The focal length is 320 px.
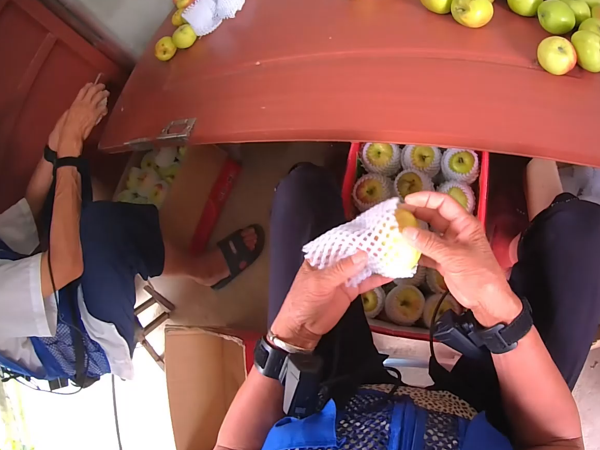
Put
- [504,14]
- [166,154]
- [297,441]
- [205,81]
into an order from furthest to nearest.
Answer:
[166,154], [205,81], [504,14], [297,441]

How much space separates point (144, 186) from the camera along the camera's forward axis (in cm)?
83.6

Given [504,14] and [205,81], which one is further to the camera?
[205,81]

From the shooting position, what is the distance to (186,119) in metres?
0.599

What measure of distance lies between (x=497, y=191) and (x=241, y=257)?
0.719 meters

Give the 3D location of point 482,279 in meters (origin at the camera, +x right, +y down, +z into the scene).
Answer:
(0.156, 0.048, 0.241)

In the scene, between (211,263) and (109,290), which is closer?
(109,290)

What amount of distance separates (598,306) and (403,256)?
231 mm

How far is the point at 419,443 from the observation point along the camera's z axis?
0.201m

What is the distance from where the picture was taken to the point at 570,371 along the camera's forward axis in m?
0.225

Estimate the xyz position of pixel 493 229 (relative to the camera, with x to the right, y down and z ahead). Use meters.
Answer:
(0.441, 0.009, 0.635)

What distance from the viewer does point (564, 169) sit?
0.532 meters

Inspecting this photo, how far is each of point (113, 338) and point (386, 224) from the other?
0.706 m

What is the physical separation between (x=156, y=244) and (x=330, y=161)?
0.509m

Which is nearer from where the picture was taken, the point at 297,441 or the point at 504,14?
the point at 297,441

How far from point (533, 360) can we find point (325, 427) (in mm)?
207

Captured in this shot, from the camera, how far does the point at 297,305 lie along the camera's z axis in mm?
298

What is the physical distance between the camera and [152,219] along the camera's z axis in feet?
2.200

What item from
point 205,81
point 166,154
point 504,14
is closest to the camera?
point 504,14

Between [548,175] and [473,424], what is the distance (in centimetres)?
47.8

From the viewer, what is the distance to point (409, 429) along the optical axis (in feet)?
0.694

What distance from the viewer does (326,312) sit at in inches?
12.12

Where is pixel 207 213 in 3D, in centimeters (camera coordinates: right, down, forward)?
(-27.8, -3.5, 92.8)
